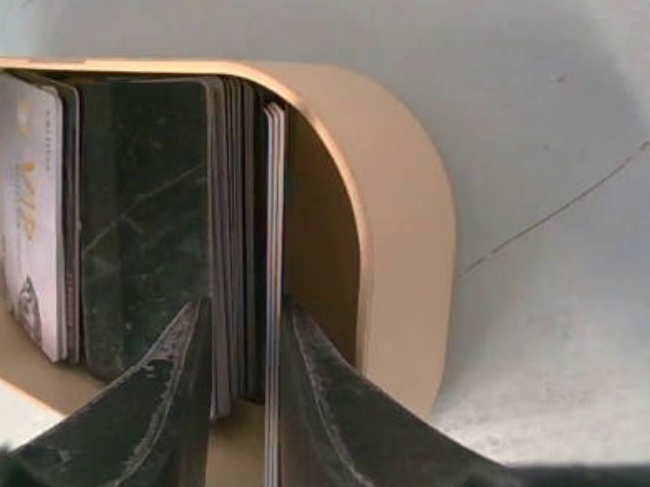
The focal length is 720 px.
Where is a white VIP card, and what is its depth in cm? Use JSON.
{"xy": [27, 105], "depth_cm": 21.9}
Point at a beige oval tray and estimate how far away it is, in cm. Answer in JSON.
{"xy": [370, 212], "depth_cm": 12.5}
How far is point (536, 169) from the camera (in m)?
0.15
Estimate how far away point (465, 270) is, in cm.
16.1
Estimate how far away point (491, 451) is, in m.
0.16
